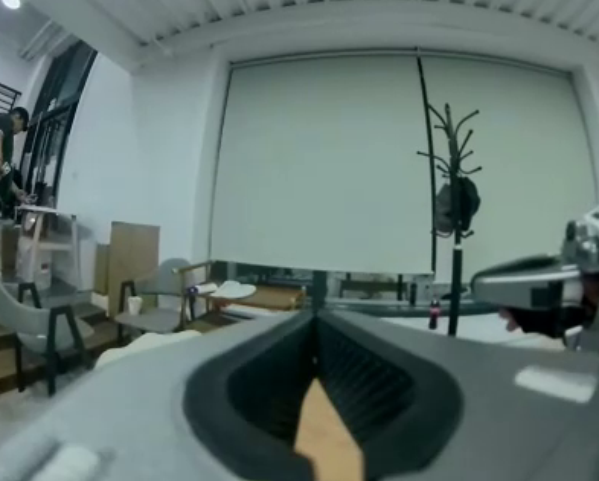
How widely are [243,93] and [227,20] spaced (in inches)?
28.49

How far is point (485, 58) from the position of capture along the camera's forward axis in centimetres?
123.0

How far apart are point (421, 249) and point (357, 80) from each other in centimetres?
141.5

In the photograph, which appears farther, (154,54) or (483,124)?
(154,54)

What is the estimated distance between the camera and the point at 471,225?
4.666 feet

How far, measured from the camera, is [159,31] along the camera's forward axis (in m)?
1.499

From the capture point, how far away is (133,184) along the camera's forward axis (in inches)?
71.86

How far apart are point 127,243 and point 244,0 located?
234.1 centimetres

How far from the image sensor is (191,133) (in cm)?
165.1

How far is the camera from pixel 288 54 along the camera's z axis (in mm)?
1619

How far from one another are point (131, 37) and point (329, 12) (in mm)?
2055

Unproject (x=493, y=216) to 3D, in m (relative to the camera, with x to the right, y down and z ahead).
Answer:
(1.418, -0.120, 1.377)

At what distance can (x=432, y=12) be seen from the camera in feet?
3.511

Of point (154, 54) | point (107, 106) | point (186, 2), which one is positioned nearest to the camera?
point (186, 2)

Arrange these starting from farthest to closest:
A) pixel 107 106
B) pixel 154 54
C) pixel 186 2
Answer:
pixel 107 106
pixel 154 54
pixel 186 2

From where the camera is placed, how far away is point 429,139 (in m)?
1.443

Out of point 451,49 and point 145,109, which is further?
point 145,109

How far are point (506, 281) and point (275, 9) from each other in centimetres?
230.7

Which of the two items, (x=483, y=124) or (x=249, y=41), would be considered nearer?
(x=483, y=124)

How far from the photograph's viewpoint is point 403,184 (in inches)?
59.63

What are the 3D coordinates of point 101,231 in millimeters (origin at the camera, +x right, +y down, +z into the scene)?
(-1996, -7, 1953)

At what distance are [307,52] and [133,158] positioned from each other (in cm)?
188.5

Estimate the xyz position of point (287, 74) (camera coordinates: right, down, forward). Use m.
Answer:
(-0.121, -1.418, 1.648)
